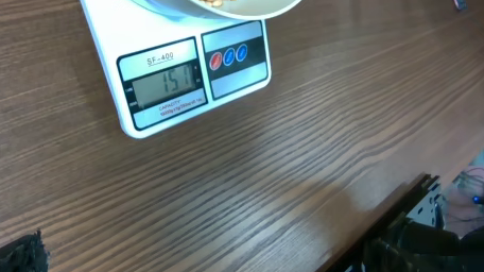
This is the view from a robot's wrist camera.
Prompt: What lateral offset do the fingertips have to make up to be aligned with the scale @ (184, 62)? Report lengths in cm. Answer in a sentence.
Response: Laterally, the scale @ (184, 62) lies away from the gripper tips by 2.2 cm left.

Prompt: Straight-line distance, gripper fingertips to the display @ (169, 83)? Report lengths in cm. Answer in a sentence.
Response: The Euclidean distance from the gripper fingertips to the display @ (169, 83) is 18.3 cm.

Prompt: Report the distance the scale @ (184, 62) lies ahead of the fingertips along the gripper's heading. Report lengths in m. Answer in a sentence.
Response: For the fingertips to be even with the scale @ (184, 62), the arm must advance 0.192 m.

